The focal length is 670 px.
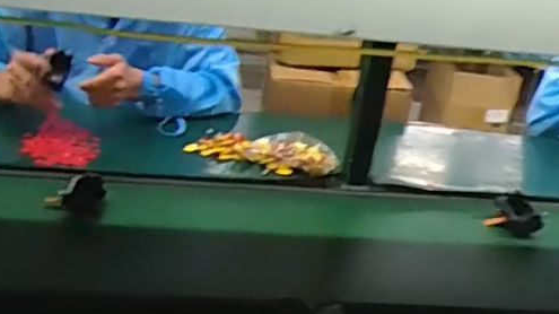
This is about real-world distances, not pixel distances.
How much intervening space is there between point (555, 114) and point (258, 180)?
0.742m

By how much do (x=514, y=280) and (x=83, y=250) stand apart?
0.715 m

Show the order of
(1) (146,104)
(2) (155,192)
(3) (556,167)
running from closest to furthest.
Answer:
(2) (155,192)
(1) (146,104)
(3) (556,167)

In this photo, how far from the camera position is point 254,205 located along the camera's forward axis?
113.2cm

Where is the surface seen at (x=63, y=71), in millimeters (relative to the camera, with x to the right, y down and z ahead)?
(-368, -145, 1132)

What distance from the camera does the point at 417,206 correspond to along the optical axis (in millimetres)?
1092

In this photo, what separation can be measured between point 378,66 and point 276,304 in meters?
0.382

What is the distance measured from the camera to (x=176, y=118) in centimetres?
125.8

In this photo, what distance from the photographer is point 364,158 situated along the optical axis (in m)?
1.080

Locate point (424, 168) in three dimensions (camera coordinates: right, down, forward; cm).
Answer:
(25.7, 2.1, 119.9)

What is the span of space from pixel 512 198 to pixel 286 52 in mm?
608

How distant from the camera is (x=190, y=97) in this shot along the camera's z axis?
4.035 ft

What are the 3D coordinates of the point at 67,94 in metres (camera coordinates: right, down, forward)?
(-0.414, -0.122, 1.295)

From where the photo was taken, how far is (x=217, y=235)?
1.145 m

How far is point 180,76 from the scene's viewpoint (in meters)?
1.280

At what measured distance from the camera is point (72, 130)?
3.955 ft

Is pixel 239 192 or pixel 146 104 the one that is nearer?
pixel 239 192

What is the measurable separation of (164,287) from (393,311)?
0.484m

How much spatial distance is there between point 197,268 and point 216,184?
17.4 centimetres

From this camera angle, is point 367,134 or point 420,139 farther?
point 420,139

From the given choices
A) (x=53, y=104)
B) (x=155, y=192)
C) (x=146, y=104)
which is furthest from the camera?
(x=146, y=104)

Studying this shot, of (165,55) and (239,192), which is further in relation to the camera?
(165,55)

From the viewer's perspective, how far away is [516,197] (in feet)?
3.515
